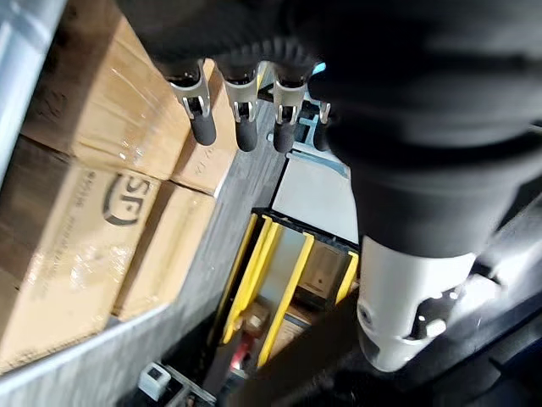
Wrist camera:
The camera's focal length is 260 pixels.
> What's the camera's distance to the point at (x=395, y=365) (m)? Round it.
0.12 meters
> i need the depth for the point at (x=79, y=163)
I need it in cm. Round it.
30 centimeters
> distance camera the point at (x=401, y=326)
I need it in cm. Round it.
10 centimeters
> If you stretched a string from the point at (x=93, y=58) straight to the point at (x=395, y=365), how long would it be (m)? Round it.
0.38 meters
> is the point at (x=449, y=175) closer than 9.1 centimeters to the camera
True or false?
True
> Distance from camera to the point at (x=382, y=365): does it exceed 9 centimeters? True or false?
True
